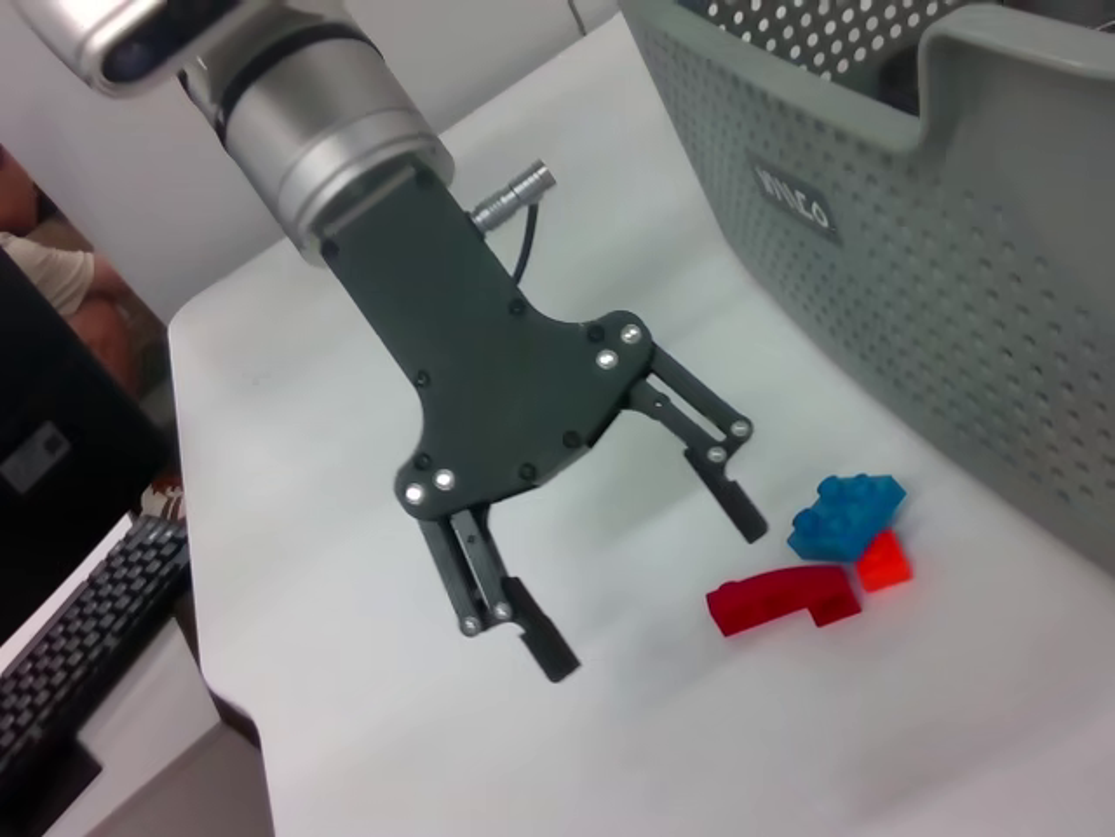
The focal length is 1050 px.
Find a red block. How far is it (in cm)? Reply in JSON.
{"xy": [750, 602], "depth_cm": 35.3}
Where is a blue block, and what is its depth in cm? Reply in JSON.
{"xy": [854, 513], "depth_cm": 35.3}
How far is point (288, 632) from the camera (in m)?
0.47
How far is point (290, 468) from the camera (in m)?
0.56
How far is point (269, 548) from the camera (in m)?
0.52
